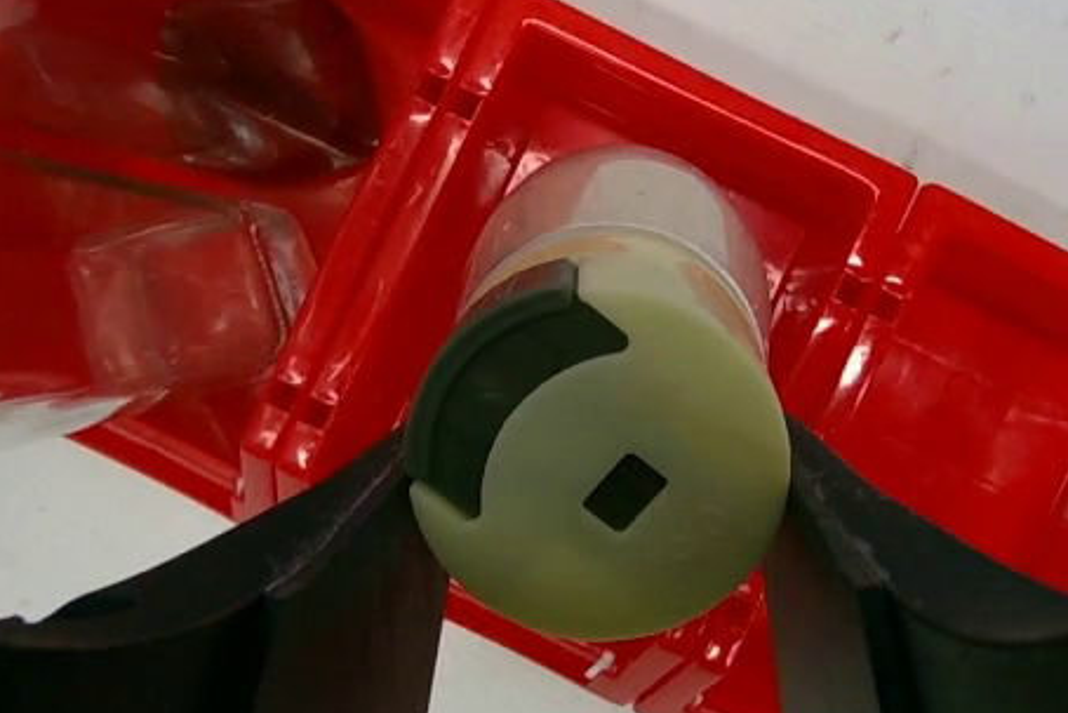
Q1. Does the squat beige bottle at (608, 424) have a width larger than 30 mm? Reply YES or NO.
A1. YES

Q2. the squat beige bottle at (608, 424) vs the red tray at (1031, 424), which is further away
A2. the red tray

Q3. How far is the squat beige bottle at (608, 424) away from the red tray at (1031, 424)?
A3. 247 mm

